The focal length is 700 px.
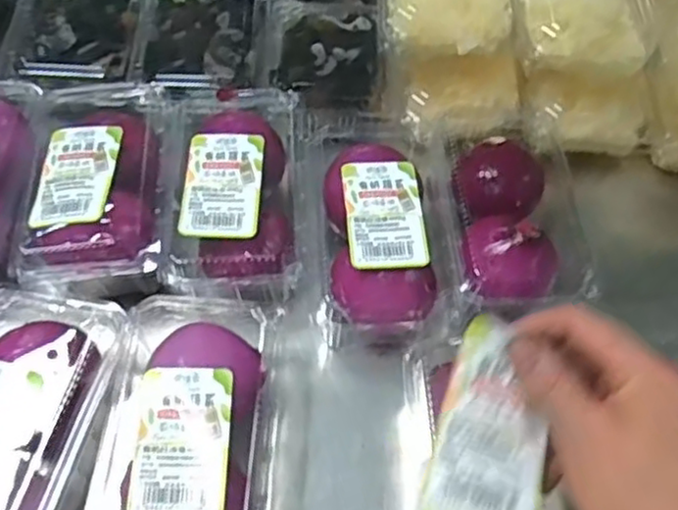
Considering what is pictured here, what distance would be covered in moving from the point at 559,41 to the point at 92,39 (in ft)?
1.287

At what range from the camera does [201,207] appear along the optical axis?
50.0 centimetres

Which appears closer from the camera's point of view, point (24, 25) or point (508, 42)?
point (508, 42)

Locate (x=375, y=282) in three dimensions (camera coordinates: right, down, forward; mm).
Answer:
(26, 20, 492)

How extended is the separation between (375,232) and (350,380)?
112 millimetres

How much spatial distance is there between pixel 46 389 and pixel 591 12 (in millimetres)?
486

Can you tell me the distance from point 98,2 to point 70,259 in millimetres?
270

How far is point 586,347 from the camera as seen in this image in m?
0.308

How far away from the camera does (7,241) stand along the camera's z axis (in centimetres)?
51.3

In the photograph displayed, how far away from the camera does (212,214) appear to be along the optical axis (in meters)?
0.498

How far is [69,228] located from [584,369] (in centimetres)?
35.1

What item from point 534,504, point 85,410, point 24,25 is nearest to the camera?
point 534,504

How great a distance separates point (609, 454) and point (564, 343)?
1.98 inches

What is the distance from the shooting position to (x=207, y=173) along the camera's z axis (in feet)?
1.688

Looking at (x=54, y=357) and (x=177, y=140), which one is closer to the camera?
(x=54, y=357)

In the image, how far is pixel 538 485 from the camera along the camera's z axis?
0.317 meters

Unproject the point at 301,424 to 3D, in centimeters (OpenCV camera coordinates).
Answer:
(-2.7, 12.3, 50.5)

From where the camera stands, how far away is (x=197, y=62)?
0.589 meters

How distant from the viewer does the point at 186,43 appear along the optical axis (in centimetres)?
60.1

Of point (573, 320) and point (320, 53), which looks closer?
point (573, 320)

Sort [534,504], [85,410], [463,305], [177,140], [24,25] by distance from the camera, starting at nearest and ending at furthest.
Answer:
[534,504] < [85,410] < [463,305] < [177,140] < [24,25]

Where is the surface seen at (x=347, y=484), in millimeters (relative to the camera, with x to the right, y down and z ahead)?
(6, 158, 481)

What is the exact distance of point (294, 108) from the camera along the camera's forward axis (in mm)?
563
